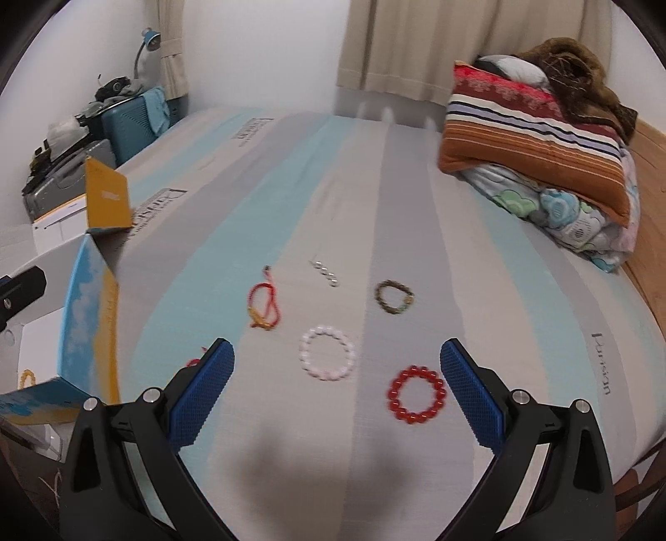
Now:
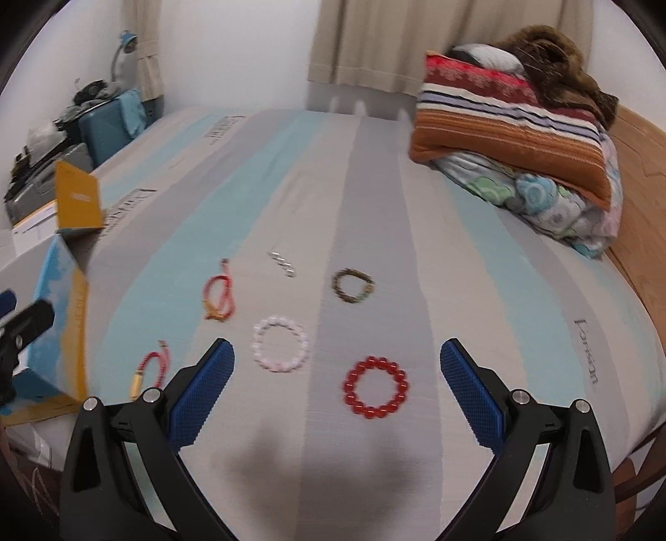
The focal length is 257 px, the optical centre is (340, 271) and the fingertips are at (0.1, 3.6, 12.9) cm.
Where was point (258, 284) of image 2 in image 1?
[303, 293]
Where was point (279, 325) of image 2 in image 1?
[325, 334]
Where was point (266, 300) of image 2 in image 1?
[311, 309]
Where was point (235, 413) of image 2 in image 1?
[284, 420]
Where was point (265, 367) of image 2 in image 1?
[314, 375]
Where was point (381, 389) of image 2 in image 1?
[421, 396]
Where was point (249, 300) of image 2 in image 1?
[295, 309]
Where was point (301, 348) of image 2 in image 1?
[349, 358]
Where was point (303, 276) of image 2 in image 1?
[346, 287]
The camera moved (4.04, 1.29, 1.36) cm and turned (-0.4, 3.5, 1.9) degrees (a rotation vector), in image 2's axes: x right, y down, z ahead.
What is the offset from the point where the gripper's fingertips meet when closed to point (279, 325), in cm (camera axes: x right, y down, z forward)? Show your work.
Same point in image 1: (325, 334)
Lens distortion: too large to triangulate
Depth ~ 30.5 cm
Right of the camera ~ -7.5 cm
Down from the camera ~ 6.6 cm
Offset = (right, down, depth) - fingertips = (-7.5, 6.6, 30.5) - (0.1, 3.6, 12.9) = (-7.6, 3.0, 17.6) cm
Between the fingers? no
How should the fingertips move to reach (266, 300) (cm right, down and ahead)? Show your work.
Same point in image 1: (311, 309)
Lens distortion: too large to triangulate
Depth ~ 32.8 cm
Right of the camera ~ -9.8 cm
Down from the camera ~ 3.8 cm
Offset = (right, down, depth) - fingertips = (-9.8, 3.8, 32.8) - (0.1, 3.6, 12.9) = (-9.9, 0.2, 19.9) cm
Between the fingers? no
